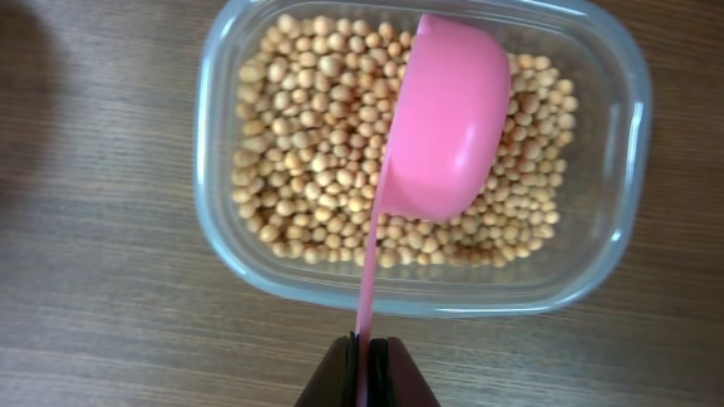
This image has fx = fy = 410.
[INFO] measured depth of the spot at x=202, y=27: 201 millimeters
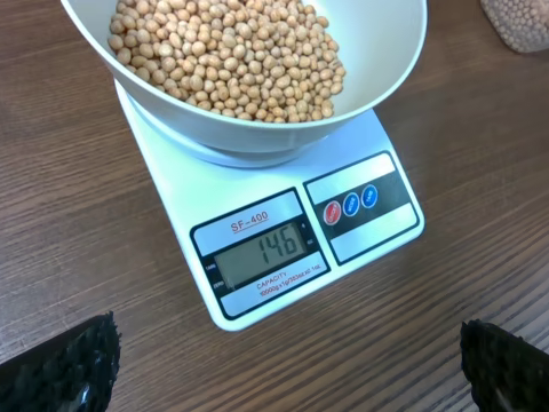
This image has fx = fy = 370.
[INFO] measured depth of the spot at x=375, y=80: 192 millimeters
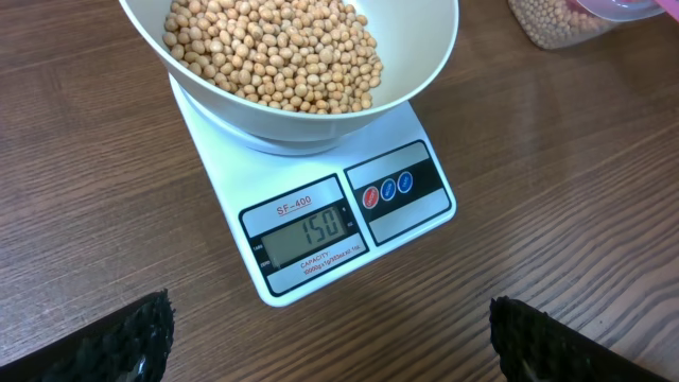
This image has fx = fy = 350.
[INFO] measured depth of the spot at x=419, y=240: 253 millimeters
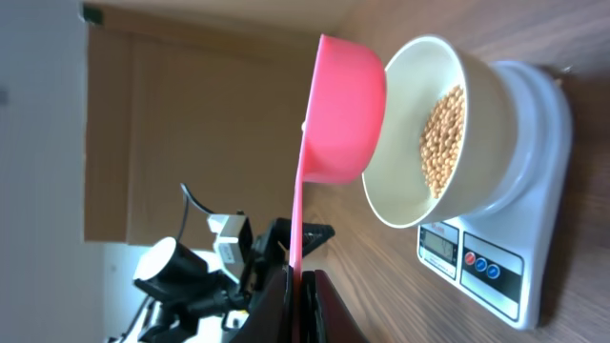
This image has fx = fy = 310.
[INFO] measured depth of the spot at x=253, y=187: 1047 millimeters
